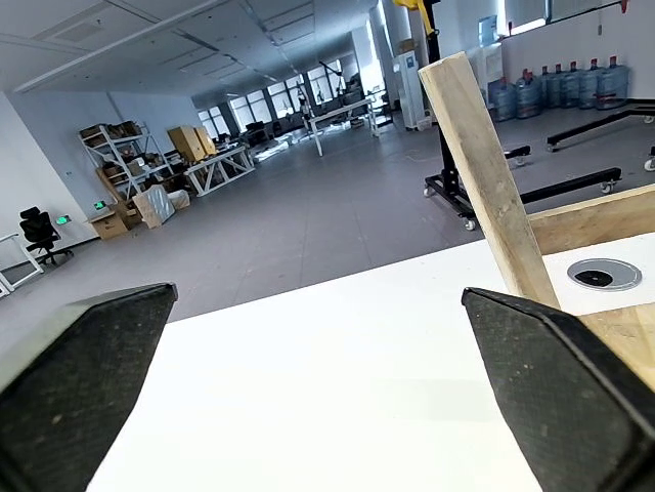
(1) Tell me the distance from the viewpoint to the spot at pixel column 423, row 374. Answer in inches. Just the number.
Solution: 10.7
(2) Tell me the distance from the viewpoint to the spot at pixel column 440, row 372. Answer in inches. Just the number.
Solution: 10.6
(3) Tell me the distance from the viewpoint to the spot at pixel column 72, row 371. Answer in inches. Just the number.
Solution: 2.3
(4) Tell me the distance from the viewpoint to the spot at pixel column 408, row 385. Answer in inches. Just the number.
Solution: 10.5
